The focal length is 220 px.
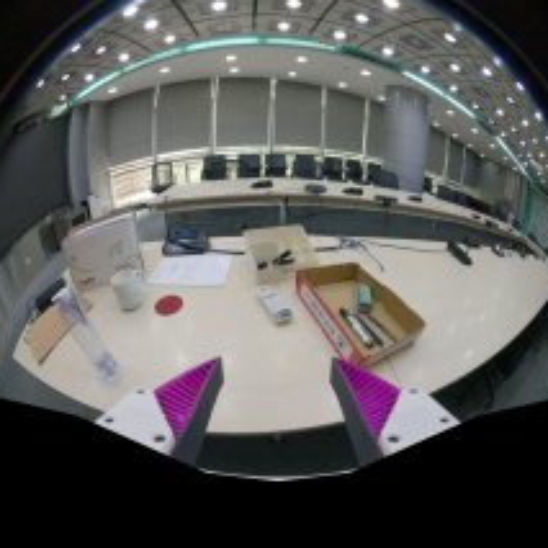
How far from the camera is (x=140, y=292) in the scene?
59.7 centimetres

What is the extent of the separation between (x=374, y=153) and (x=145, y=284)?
22.103 feet

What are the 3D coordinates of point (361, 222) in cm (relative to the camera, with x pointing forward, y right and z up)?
(325.3, 135.6, 80.5)

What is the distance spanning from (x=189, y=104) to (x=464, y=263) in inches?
217.91

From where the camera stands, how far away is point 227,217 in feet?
10.364

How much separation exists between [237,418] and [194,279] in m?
0.500

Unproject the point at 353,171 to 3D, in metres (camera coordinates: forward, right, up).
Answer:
(5.243, 2.093, 2.733)

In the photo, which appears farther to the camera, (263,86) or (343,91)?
(343,91)

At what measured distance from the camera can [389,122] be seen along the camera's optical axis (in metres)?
3.352

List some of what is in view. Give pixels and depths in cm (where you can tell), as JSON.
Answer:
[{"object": "brown cardboard box", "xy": [274, 248], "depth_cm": 79.5}, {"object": "open cardboard box", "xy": [361, 310], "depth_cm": 60.3}, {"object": "red round disc", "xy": [168, 304], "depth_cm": 61.5}, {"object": "clear plastic bottle", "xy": [91, 338]}, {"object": "clear plastic container", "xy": [271, 266]}]

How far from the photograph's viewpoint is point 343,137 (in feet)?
16.316

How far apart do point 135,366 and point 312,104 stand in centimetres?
605.7

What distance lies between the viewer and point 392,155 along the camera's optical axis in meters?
3.591

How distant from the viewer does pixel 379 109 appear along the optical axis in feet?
15.034

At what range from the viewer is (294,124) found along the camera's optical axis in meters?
4.583

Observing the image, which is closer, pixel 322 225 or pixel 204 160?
pixel 322 225

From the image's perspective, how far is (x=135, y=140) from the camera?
3.676 meters

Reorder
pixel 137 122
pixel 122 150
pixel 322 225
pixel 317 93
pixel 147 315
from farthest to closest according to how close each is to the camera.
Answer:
1. pixel 317 93
2. pixel 122 150
3. pixel 137 122
4. pixel 322 225
5. pixel 147 315
